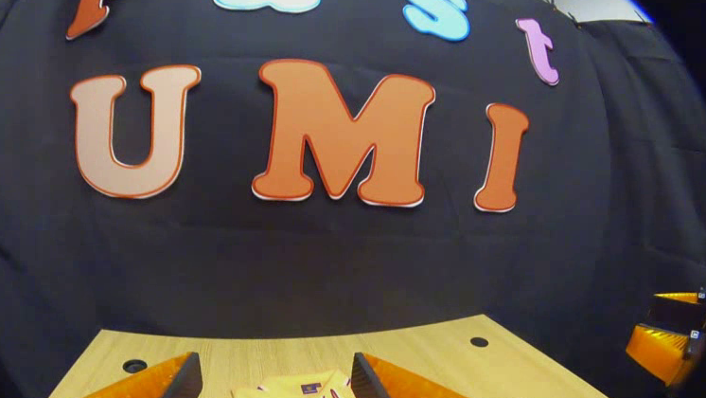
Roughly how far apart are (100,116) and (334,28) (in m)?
0.53

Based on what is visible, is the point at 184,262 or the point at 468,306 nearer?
the point at 184,262

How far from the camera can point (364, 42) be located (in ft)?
1.91

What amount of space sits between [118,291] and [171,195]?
290 millimetres

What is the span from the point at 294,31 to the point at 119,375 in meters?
0.87

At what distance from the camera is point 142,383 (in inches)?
3.17

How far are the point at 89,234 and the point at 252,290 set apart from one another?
392mm

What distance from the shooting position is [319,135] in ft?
1.90

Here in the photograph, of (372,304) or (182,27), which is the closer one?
(182,27)

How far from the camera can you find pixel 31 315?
34.3cm

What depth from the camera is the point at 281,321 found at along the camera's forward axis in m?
0.63

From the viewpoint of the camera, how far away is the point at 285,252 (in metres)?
0.60

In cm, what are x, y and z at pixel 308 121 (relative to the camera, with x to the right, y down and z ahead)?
(-8.1, -17.1, 56.9)

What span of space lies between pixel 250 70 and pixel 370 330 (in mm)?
732

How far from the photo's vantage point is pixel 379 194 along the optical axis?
0.64 meters

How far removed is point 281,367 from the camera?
518 millimetres

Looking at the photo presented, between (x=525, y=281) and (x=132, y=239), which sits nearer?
(x=132, y=239)

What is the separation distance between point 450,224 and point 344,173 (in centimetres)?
30.3

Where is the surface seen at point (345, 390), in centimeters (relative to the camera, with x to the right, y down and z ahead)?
(1.0, 39.2, 45.3)

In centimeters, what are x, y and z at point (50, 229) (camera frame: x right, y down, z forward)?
(-64.4, 5.5, 40.8)

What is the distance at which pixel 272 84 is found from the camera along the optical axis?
1.758ft
